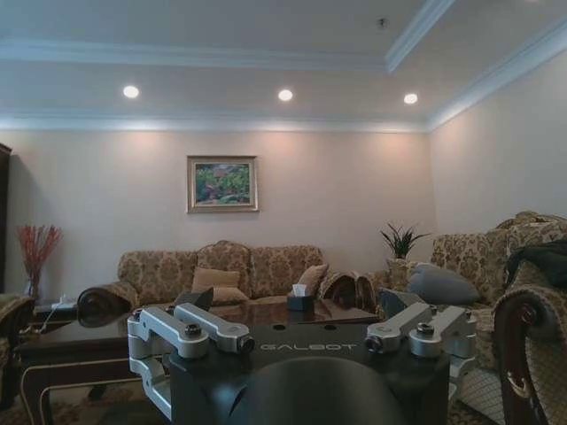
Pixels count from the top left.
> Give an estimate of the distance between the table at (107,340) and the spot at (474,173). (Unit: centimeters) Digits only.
362.1
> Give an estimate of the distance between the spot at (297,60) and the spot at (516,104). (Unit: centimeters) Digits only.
198.7
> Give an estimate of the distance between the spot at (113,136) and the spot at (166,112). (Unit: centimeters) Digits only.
64.1
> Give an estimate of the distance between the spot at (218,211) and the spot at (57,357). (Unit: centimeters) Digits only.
246.1
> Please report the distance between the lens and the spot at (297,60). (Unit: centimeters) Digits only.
312.4
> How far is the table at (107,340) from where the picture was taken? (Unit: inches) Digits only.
61.1
